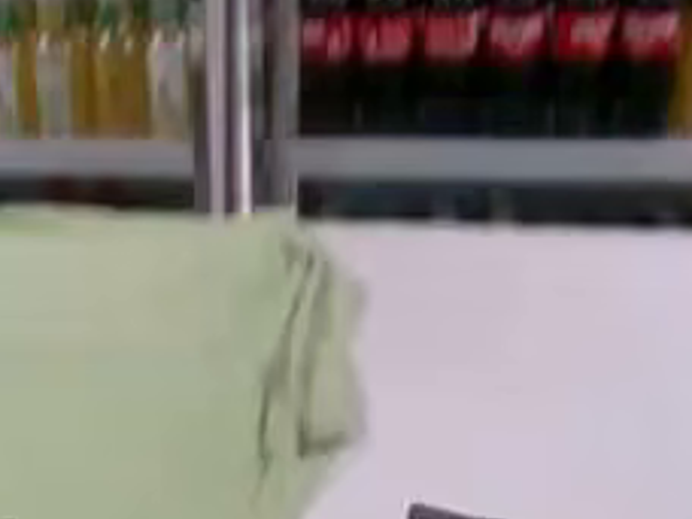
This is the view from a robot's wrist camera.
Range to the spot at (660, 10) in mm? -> 1176
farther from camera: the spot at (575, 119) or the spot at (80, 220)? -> spot at (575, 119)
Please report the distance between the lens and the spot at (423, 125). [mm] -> 1238
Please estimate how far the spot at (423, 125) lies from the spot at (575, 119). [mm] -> 171
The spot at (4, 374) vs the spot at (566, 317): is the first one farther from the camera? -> No
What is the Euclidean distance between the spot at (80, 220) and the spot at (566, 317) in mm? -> 334
